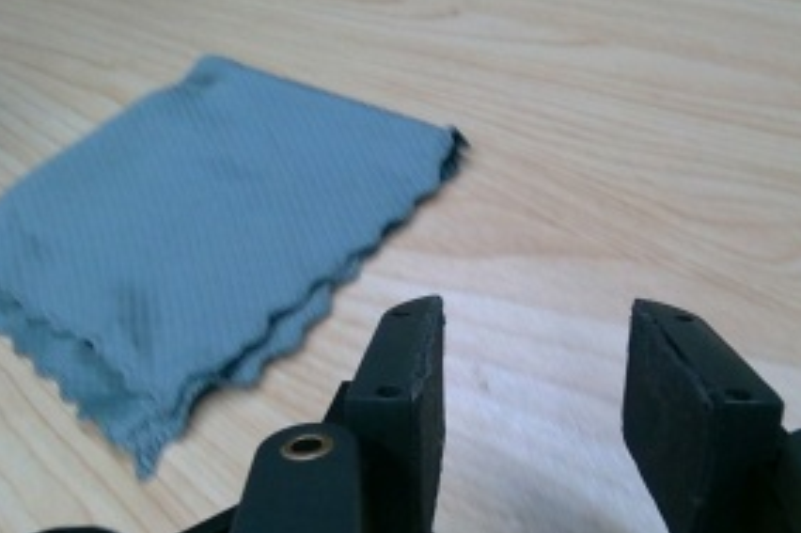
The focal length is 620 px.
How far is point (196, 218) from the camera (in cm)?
19.7
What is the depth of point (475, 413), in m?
0.145
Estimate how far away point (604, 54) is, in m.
0.229
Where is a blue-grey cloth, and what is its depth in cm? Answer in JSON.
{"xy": [153, 263], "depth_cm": 18.6}
